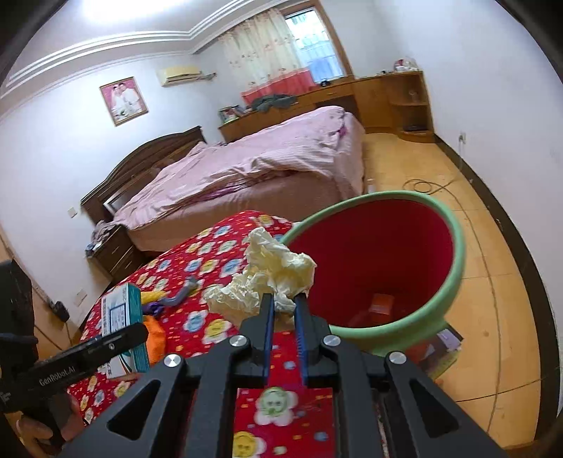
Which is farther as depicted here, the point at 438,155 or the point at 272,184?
the point at 438,155

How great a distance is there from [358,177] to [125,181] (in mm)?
2305

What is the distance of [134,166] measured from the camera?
6.354 feet

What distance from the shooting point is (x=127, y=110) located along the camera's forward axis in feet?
5.790

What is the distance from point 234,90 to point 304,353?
4.134m

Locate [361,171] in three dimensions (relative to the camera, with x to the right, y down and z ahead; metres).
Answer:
(0.518, -0.485, 1.297)

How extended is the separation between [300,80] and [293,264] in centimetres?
350.9

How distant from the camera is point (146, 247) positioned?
1628 mm

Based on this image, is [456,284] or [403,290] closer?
[456,284]

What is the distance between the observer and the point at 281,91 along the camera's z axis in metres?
2.787

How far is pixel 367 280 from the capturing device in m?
0.389

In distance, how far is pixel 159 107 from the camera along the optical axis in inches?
86.47

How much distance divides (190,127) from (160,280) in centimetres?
320.4

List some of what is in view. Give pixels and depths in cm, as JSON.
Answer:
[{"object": "crumpled tissue", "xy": [271, 275], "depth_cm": 13.4}]

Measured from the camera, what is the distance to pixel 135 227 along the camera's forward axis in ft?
4.894

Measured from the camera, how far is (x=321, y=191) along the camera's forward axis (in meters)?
0.816

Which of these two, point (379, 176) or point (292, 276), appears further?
point (379, 176)

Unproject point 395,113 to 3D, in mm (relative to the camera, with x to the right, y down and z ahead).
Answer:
(1345, -1561, 1965)
